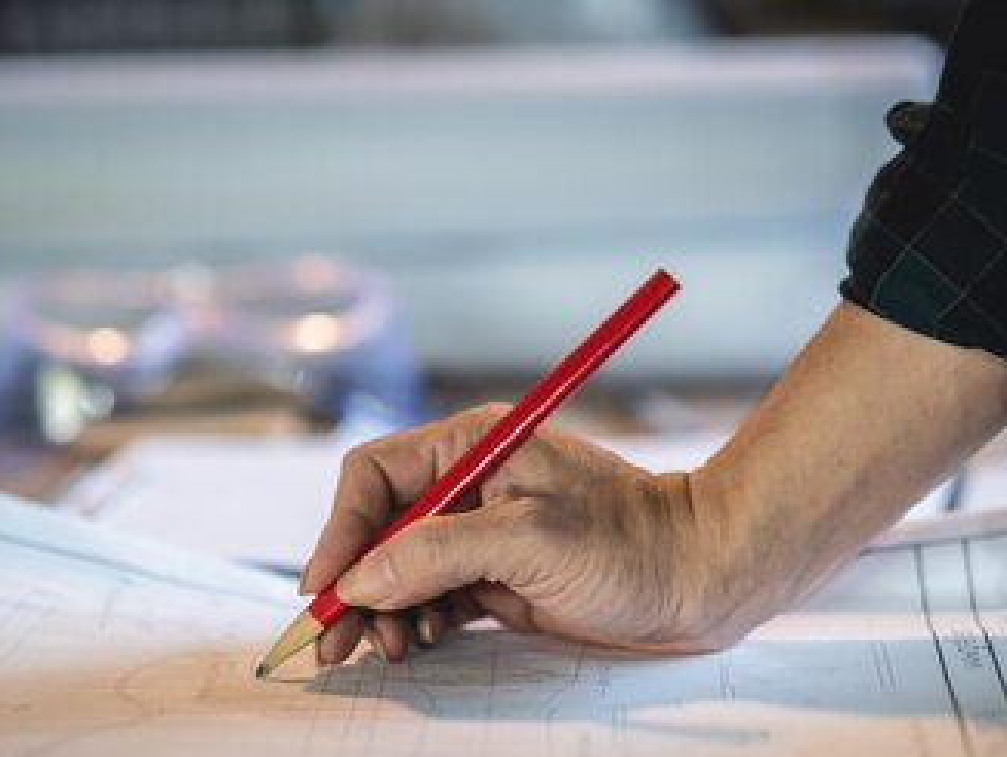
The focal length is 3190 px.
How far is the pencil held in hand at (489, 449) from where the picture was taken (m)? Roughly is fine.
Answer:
0.94m.
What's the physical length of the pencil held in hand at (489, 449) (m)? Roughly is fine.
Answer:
0.17m.
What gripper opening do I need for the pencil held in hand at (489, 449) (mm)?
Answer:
9mm.
